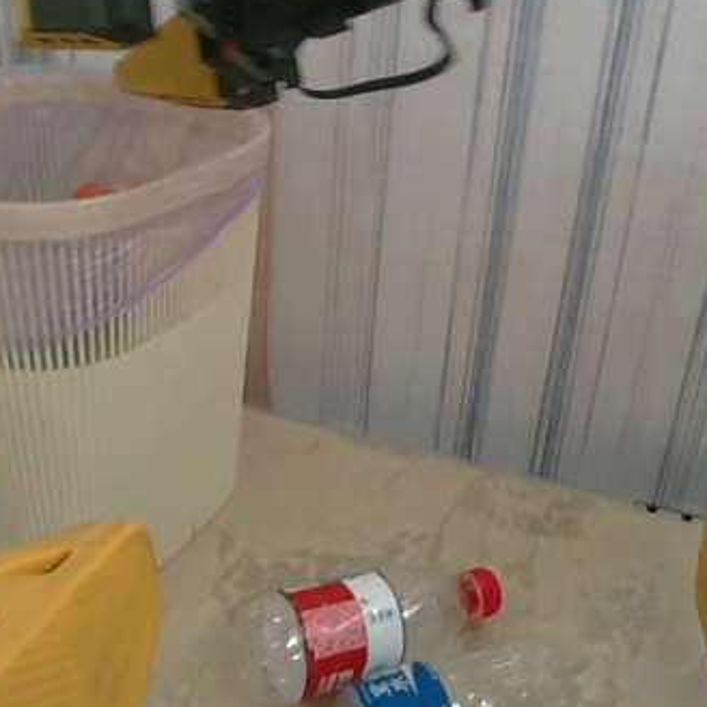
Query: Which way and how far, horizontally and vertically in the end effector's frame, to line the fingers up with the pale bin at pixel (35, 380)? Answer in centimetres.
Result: The sideways and vertical offset from the gripper's axis to the pale bin at pixel (35, 380) is 21.3 cm left and 20.0 cm down.
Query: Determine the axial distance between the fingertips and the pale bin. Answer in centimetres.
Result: Only counting the approach direction, the pale bin is forward of the fingertip plane by 31.2 cm.
